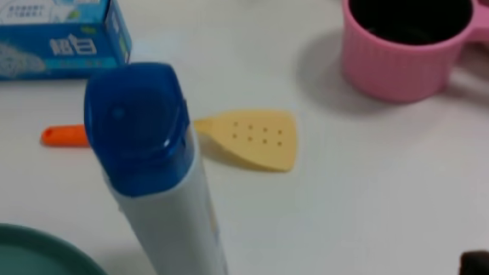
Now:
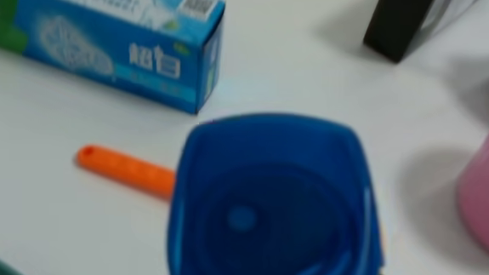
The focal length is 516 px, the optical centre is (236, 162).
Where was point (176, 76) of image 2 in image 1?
[94, 52]
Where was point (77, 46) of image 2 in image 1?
[11, 57]
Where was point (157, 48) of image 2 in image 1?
[70, 36]
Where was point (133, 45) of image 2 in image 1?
[51, 41]
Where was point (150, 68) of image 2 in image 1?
[71, 53]
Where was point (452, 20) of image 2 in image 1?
out of view
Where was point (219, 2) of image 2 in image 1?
out of view
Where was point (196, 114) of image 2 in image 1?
hidden
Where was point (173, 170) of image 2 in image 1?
hidden
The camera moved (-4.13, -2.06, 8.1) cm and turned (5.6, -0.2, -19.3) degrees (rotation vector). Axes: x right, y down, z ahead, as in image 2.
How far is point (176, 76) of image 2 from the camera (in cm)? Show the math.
In image 1: (94, 52)
Lens distortion: small
Without the rotation = (94, 52) rotated by (-5.6, 0.2, 19.3) degrees = (134, 64)
Disparity in x = 134 - 176 = -42 px
Pixels from centre = 134 - 236 = -102 px
Depth = (focal length · move right - pixels from centre · move ahead) / disparity = (516 · (-4.13) - (-102) · 8.1) / (-42) = (-2131.08 - (-826.2)) / (-42) = -1304.88 / (-42) = 31.1 cm
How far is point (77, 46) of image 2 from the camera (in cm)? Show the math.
In image 1: (11, 57)
Lens distortion: small
Without the rotation = (11, 57) rotated by (-5.6, 0.2, 19.3) degrees = (56, 42)
Disparity in x = 56 - 77 = -21 px
Pixels from centre = 56 - 236 = -180 px
Depth = (focal length · move right - pixels from centre · move ahead) / disparity = (516 · (-4.13) - (-180) · 8.1) / (-21) = (-2131.08 - (-1458)) / (-21) = -673.08 / (-21) = 32.1 cm
